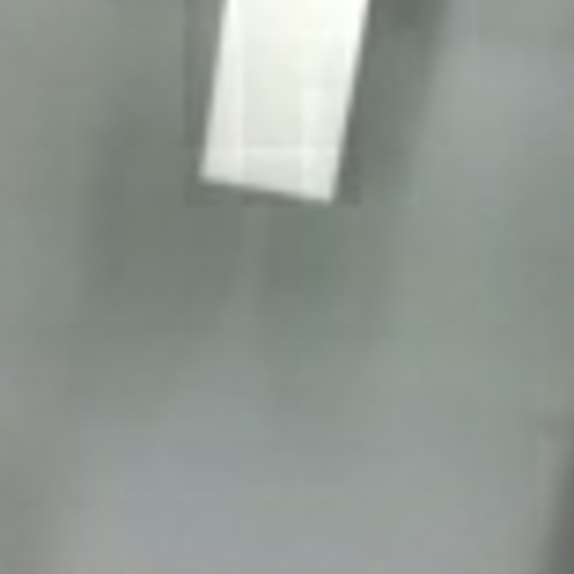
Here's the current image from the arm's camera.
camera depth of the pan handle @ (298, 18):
6.0 inches
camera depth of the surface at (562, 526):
10.1 inches
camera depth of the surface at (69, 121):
9.3 inches
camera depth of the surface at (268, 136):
6.2 inches
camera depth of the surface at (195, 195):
9.5 inches
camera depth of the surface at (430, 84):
9.1 inches
